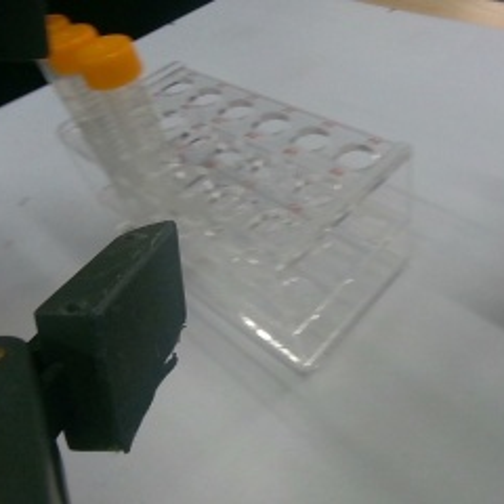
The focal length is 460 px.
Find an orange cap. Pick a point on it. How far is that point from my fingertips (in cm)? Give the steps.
Where the fingertips would meet: pixel (352, 278), depth ≈ 11.2 cm
Orange cap: pixel (108, 57), depth ≈ 15.5 cm
Ahead = object depth - fingertip depth = 15.5 - 11.2 = 4.3 cm
Right of the fingertips ≈ -8.0 cm
Down from the fingertips ≈ -7.3 cm
Total distance = √(ahead² + right² + down²) = √(4.3² + (-8.0)² + (-7.3)²) = 11.7 cm
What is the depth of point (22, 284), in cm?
25.9
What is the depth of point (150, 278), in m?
0.083
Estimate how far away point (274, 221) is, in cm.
16.5
